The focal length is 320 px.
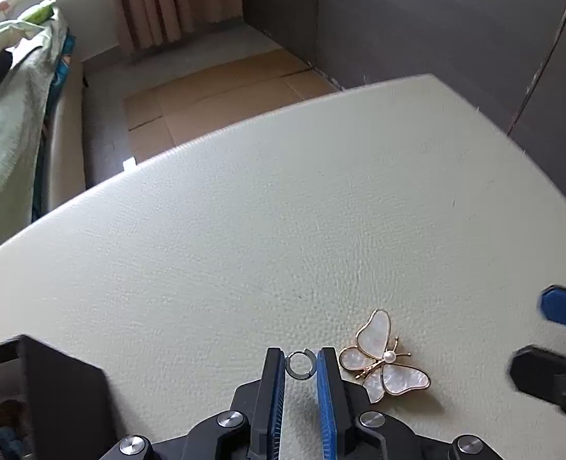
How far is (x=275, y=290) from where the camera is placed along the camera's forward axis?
148 millimetres

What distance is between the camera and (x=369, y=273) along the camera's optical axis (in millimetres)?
151

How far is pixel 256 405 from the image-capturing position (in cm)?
8.3

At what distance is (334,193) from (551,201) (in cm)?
16.5

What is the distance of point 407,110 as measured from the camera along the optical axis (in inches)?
8.73

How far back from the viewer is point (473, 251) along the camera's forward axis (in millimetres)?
155

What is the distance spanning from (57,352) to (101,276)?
0.065 metres

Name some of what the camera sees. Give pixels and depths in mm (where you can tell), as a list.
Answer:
- cream table [297,224]: 168 mm
- open black jewelry box [62,381]: 90 mm
- dark wardrobe [450,18]: 494 mm
- butterfly brooch [387,363]: 124 mm
- small silver open ring [299,365]

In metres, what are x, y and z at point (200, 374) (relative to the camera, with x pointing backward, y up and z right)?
(-0.127, -0.062, -0.037)

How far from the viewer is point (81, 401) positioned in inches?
3.80

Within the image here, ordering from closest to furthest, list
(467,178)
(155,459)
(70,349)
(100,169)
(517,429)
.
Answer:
(155,459), (517,429), (70,349), (467,178), (100,169)

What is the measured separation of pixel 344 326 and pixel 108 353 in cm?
11.5

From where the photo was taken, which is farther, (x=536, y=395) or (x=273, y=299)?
(x=273, y=299)

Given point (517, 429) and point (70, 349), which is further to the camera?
point (70, 349)

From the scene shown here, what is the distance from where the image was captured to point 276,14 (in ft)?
3.684

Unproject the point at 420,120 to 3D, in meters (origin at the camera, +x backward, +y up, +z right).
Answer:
(-0.215, 0.085, 0.101)

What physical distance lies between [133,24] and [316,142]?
1.433 metres

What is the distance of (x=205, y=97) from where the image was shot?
101.6 centimetres
